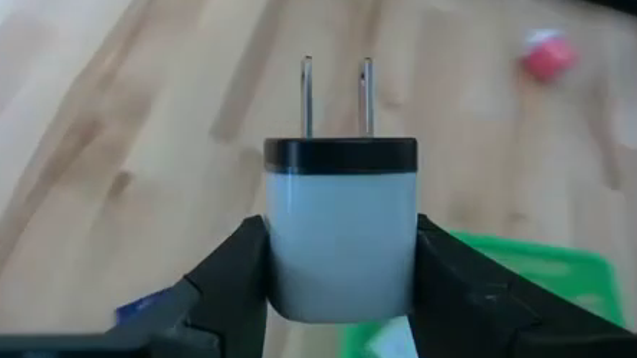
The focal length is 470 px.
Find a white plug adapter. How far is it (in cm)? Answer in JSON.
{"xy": [341, 229], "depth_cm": 8.3}
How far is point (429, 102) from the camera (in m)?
0.366
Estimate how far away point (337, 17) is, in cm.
39.6
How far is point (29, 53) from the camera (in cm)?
33.2
